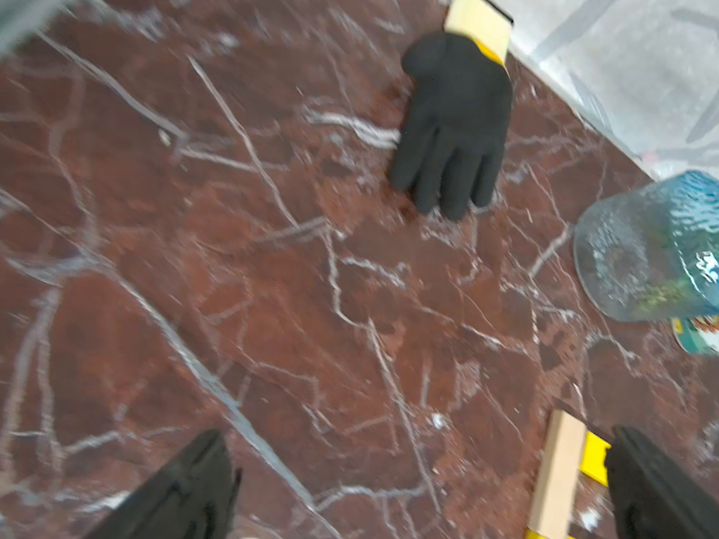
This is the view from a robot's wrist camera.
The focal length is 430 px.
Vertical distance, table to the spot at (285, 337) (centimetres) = 0
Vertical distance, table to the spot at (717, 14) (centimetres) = 15
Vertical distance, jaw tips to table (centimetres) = 22
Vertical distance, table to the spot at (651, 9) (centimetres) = 11
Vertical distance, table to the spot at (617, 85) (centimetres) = 3
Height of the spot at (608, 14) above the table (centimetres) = 8
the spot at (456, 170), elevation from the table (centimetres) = 2
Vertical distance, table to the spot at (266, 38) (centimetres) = 0
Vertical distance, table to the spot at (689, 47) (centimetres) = 11
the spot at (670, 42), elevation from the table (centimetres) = 10
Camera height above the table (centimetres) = 32
